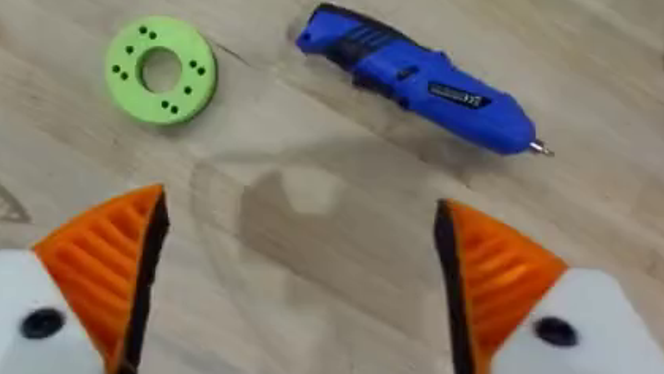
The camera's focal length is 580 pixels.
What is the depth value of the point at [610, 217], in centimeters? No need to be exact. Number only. 52
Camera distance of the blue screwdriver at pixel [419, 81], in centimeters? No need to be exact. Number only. 46
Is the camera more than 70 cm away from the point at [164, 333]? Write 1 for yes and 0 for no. 0
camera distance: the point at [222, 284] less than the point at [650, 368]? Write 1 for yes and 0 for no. 0
